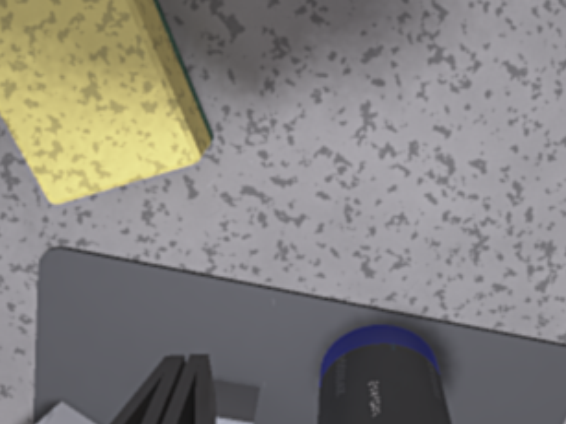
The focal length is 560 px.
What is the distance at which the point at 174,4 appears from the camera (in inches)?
8.90

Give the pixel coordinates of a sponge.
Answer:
(69, 41)

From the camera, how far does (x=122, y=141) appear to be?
22.0 cm

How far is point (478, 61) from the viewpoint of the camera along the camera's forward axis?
0.729ft

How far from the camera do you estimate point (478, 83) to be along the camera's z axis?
22.6cm

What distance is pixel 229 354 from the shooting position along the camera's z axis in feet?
0.96

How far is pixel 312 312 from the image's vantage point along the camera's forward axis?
27.7 cm
